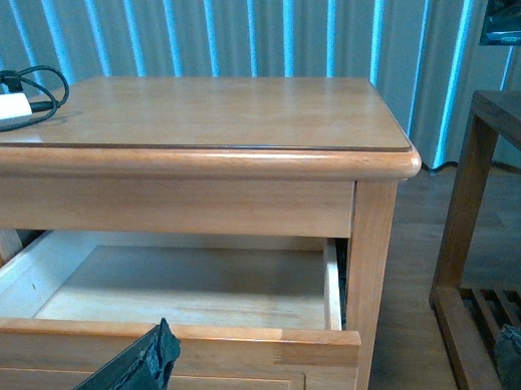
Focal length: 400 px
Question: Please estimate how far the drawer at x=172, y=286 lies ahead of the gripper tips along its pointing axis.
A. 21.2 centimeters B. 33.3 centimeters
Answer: B

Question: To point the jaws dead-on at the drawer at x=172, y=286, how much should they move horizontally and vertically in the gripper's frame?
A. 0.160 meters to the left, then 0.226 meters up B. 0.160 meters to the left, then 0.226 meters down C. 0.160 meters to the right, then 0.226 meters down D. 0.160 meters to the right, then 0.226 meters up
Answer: B

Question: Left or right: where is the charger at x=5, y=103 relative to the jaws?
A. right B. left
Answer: B

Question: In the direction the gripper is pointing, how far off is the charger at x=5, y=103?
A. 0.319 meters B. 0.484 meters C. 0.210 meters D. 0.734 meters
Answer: A

